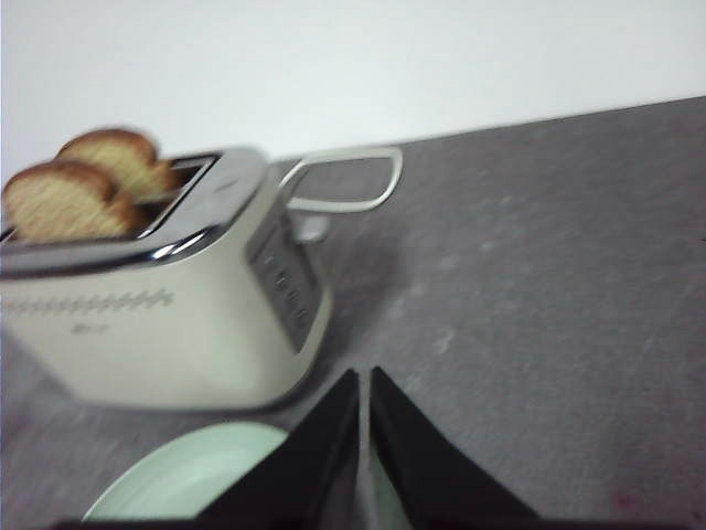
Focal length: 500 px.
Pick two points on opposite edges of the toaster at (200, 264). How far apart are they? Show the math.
Real span ≈ 20.8 cm
Edges: (200, 154), (200, 407)
Span in pixels = 407 - 154 = 253 px
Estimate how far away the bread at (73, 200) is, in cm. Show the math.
Real span ≈ 5.5 cm
Edges: (70, 161), (76, 238)
Span in pixels = √((76 - 70)² + (238 - 161)²) = 77 px
Distance from the camera = focal length · real span / span in pixels = 500 · 5.5 / 77 = 35.7 cm
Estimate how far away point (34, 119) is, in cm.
89.7
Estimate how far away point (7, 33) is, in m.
0.791
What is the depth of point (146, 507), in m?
0.368
